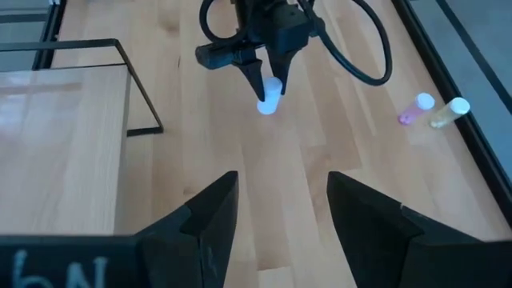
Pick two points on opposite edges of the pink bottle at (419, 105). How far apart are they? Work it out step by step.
Actual span ≈ 6.3 cm
Opposite edges: (402, 123), (430, 95)
Apparent span = sqrt((430 - 402)^2 + (123 - 95)^2) = 40 px
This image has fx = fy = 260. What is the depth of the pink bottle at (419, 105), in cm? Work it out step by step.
Depth = focal length * actual span / apparent span = 260 * 6.3 / 40 = 41.0 cm
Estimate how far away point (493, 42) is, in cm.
181.4
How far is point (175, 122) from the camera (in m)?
0.43
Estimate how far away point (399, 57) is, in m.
0.52
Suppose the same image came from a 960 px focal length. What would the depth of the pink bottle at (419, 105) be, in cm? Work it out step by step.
Depth = focal length * actual span / apparent span = 960 * 6.3 / 40 = 151.2 cm
